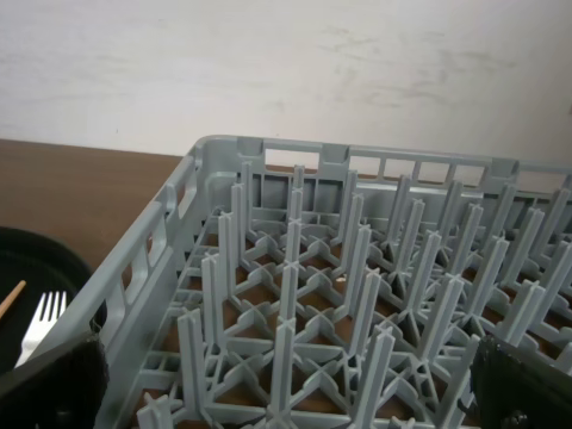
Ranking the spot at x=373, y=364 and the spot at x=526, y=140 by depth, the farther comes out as the spot at x=526, y=140.
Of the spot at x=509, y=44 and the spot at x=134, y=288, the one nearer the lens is the spot at x=134, y=288.
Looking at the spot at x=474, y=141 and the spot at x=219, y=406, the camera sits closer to the spot at x=219, y=406.
